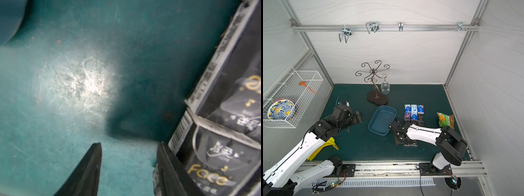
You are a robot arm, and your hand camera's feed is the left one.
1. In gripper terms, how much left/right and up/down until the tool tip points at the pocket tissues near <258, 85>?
Before approaching the pocket tissues near <258, 85>, the arm must first move 6.8 centimetres to the right and 5.6 centimetres up.
